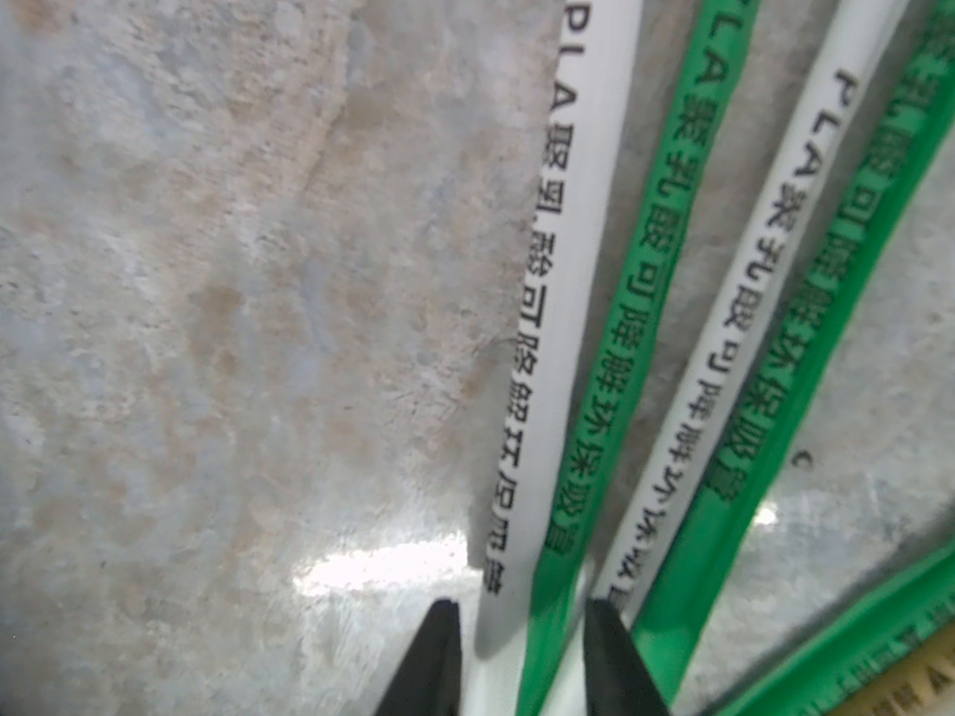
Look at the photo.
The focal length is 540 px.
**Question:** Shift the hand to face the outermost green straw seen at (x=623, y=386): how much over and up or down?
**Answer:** right: 1.3 cm / up: 3.8 cm

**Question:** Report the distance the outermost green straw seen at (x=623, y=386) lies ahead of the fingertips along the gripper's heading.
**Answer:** 1.4 cm

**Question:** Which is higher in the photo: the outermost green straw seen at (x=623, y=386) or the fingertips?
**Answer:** the outermost green straw seen at (x=623, y=386)

